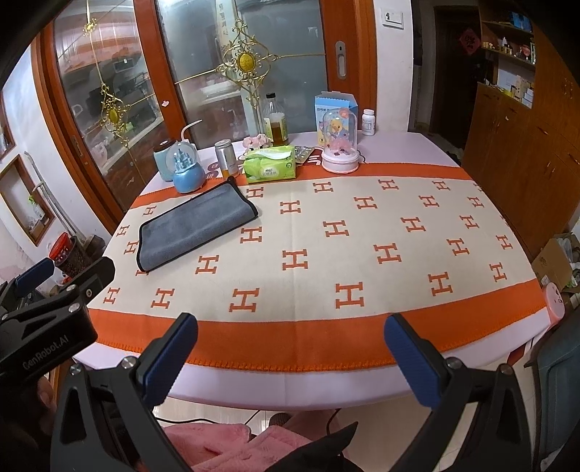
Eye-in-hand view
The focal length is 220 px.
What's nearer the camera in this picture, the spot at pixel 207,131 or the spot at pixel 368,266? Answer: spot at pixel 368,266
Work out how far the spot at pixel 240,297 is from the camera's viewpoint. (in metres) Just the number. Answer: 0.366
Report the depth value at the spot at pixel 337,204. (in metres) Just the number. Answer: 0.493
distance camera the spot at pixel 135,264
(in metres) Just the number. Answer: 0.445
If I'm looking through this camera, how far away is the spot at pixel 233,74? (in metres) Just the number. Answer: 0.633
